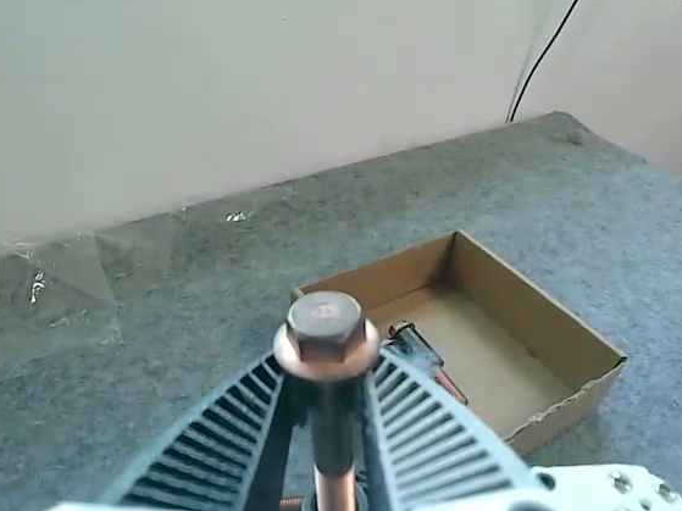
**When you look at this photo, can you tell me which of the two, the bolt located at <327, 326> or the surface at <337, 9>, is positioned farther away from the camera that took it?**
the surface at <337, 9>

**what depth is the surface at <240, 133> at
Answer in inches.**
That's 20.2 inches.

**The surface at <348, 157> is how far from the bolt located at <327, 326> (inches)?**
Around 19.9 inches, point to point.

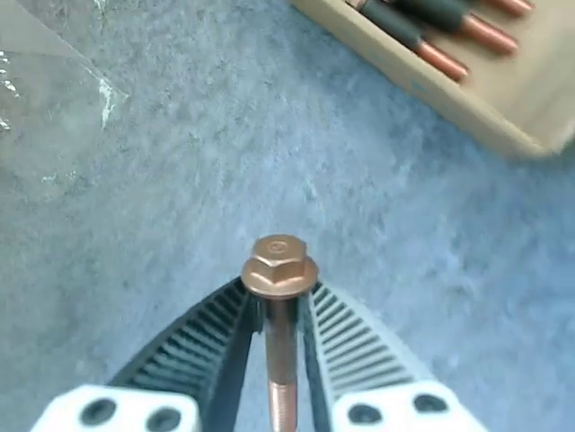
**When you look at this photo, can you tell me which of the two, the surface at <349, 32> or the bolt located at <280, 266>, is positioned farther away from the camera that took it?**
the surface at <349, 32>

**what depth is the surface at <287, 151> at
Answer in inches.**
That's 9.6 inches.

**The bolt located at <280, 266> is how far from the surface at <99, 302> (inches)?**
Around 8.9 inches, point to point.

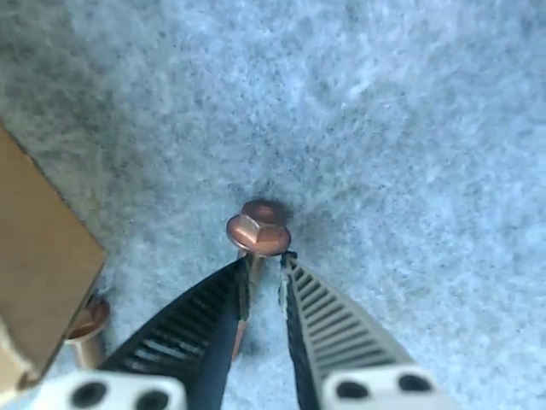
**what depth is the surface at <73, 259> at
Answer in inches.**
That's 4.6 inches.

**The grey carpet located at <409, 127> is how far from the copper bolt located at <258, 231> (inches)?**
Around 2.2 inches, point to point.

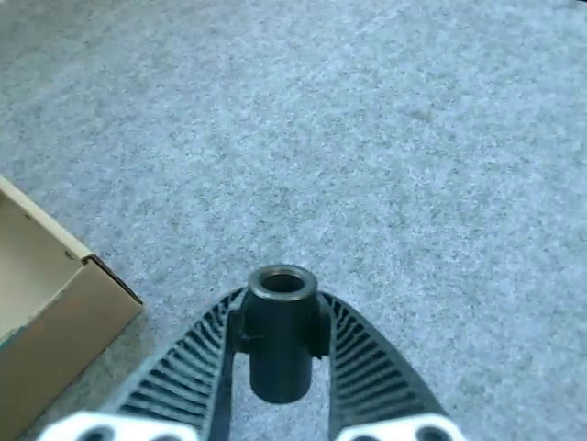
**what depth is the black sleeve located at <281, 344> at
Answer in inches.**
That's 4.5 inches.

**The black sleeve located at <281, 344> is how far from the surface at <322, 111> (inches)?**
Around 7.2 inches, point to point.

